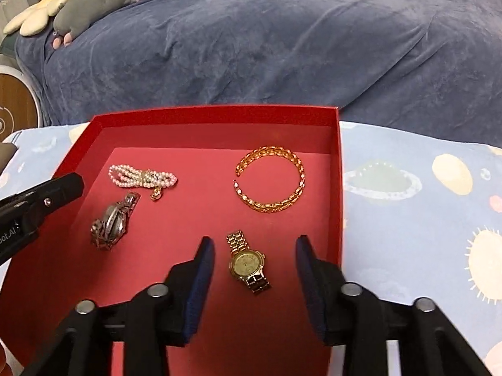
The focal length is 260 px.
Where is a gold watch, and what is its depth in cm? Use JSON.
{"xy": [248, 262], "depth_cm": 15.0}
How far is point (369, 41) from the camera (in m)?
0.50
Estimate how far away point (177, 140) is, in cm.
23.3
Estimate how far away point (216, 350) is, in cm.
13.0
